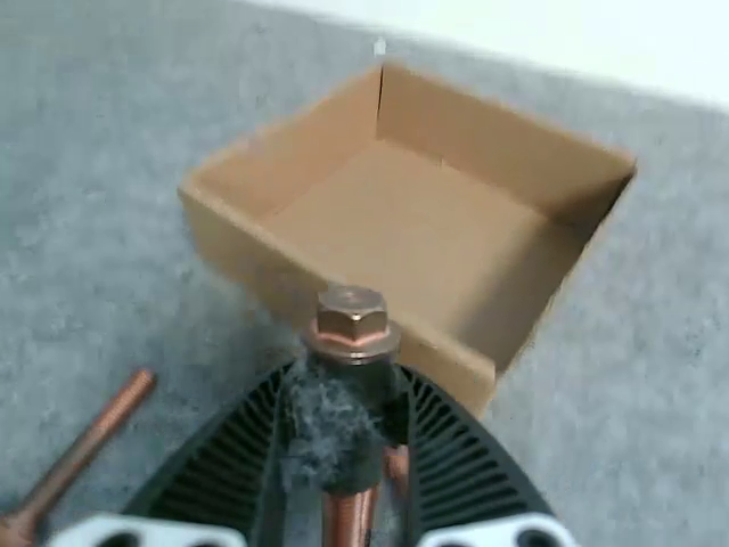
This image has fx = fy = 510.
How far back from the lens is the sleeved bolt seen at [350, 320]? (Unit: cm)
approx. 10.0 cm
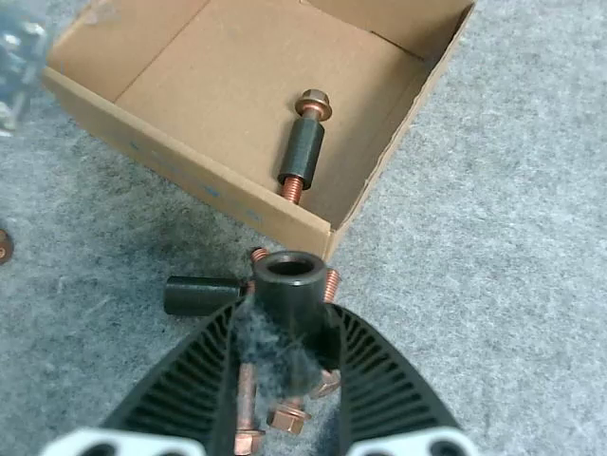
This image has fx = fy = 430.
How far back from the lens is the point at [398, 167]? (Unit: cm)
approx. 23.7 cm
